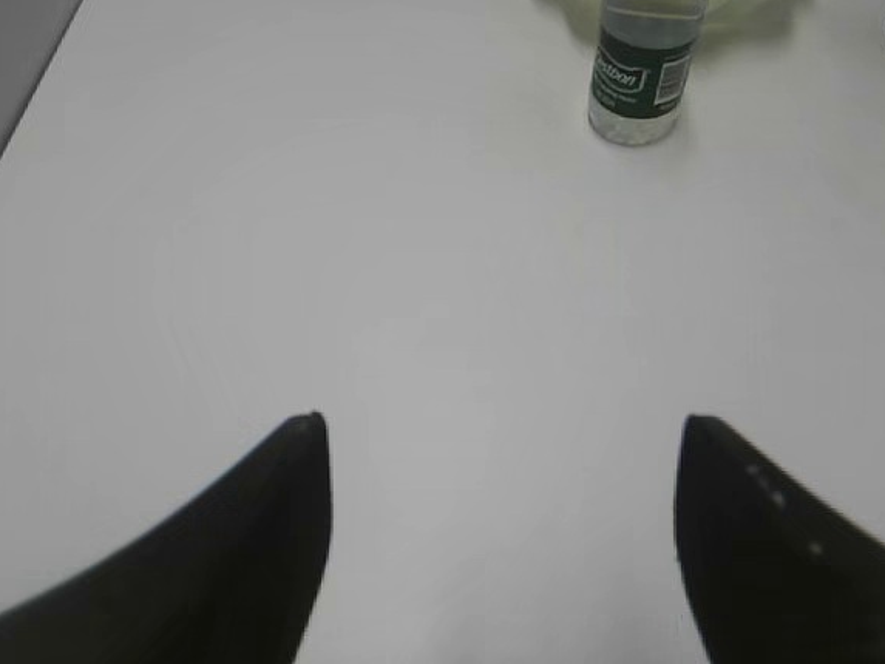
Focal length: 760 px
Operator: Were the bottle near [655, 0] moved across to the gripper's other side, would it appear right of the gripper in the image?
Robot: No.
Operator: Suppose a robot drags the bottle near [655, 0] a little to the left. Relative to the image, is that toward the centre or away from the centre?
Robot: Toward the centre.
